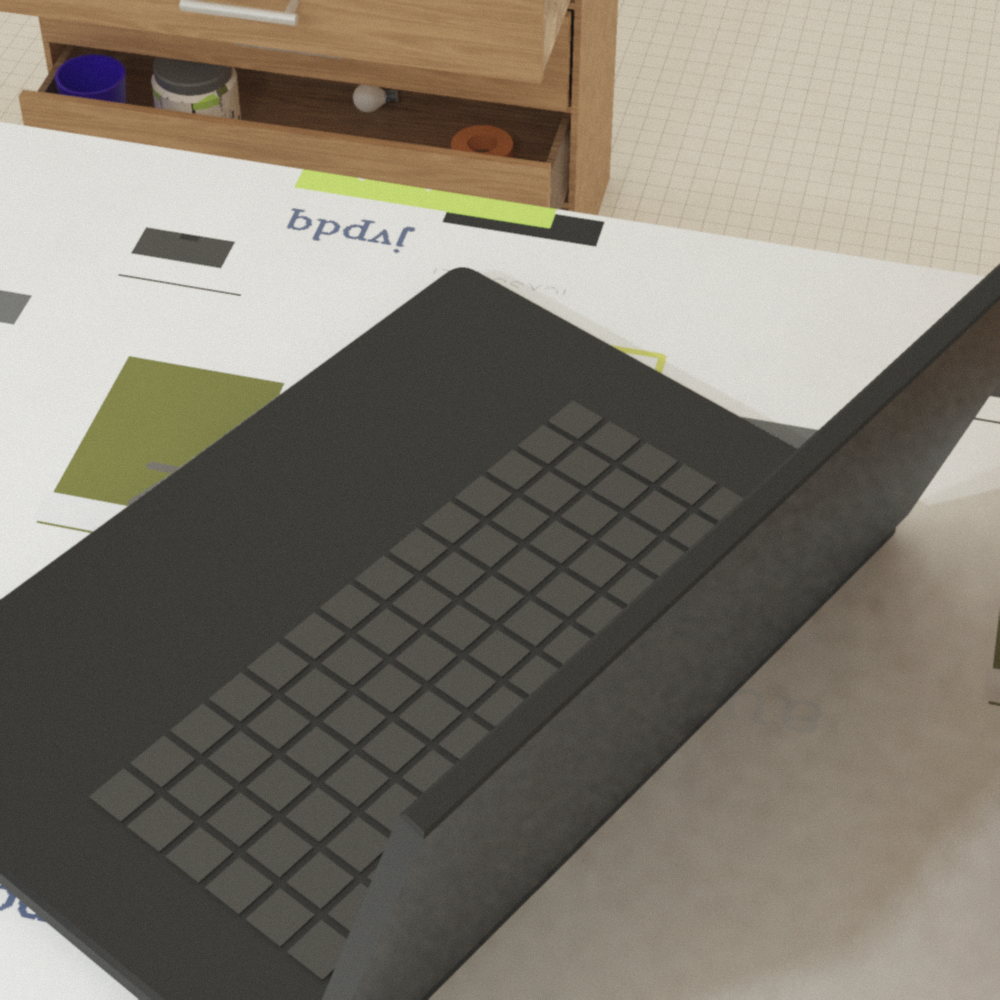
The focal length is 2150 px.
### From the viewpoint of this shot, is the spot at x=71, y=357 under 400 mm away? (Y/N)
N

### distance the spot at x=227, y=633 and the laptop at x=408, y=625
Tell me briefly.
Roughly 67 mm in a straight line.

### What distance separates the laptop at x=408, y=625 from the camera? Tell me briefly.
Depth: 794 mm.

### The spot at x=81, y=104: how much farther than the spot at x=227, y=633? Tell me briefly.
1395 mm.

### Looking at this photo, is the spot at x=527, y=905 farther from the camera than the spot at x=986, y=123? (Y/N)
N

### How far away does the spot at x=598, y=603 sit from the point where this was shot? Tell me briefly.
Depth: 802 mm.

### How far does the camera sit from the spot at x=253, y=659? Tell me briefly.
784 mm.

